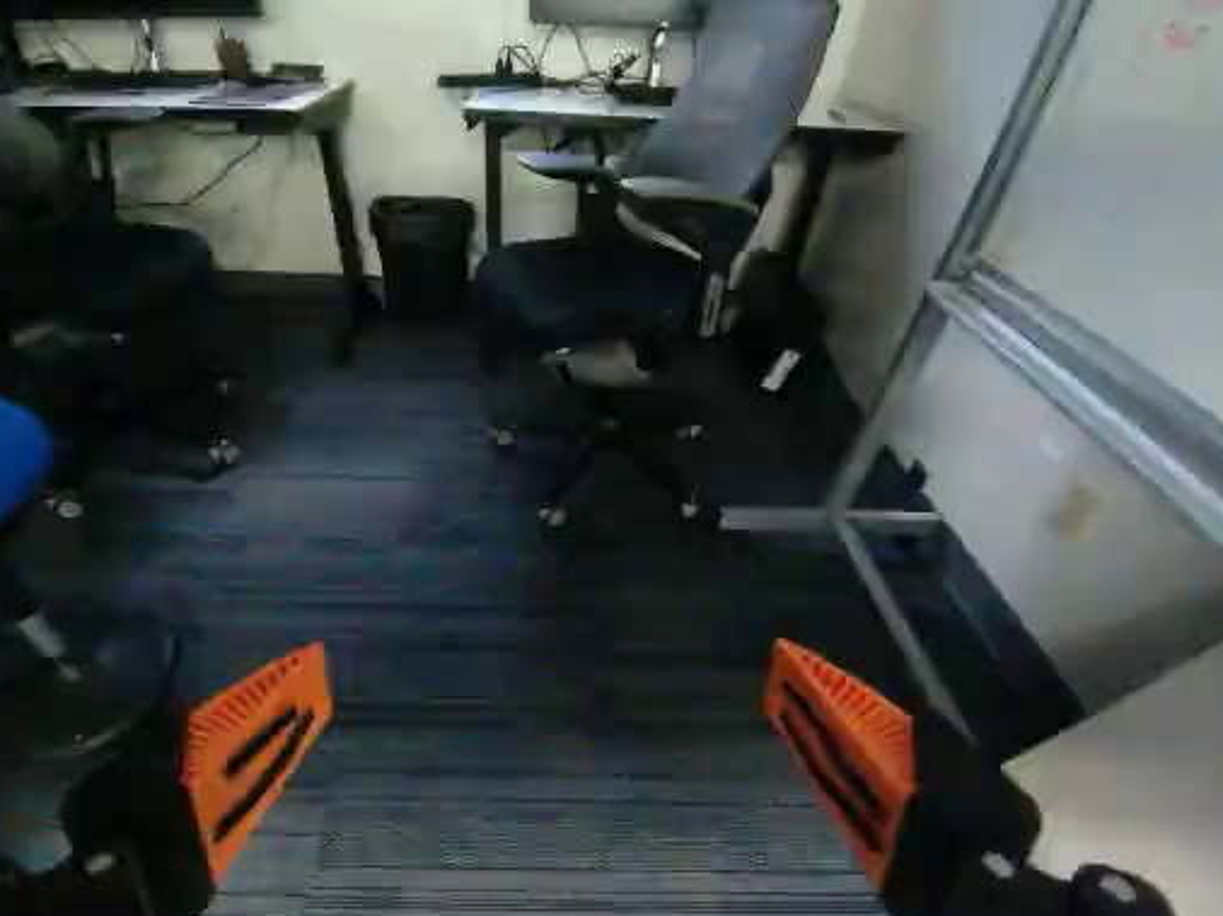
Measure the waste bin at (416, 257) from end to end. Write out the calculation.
Real size: about 32.0 cm
Endpoints: (380, 257), (467, 257)
Size in pixels = 467 - 380 = 87 px
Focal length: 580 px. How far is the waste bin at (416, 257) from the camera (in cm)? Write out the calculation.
Distance = focal length * real size / size in pixels = 580 * 32.0 / 87 = 213.3 cm
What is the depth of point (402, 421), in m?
1.783
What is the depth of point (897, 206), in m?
1.638
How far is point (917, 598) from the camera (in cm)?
135.1
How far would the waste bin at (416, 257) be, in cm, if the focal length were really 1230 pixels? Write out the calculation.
Distance = focal length * real size / size in pixels = 1230 * 32.0 / 87 = 452.4 cm
